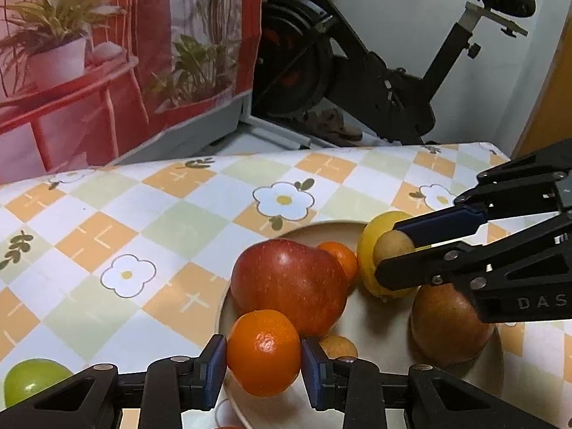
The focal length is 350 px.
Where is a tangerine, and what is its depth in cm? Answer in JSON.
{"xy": [263, 352], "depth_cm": 14.6}
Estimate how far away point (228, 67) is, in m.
0.990
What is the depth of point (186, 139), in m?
1.038
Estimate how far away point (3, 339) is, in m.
0.200
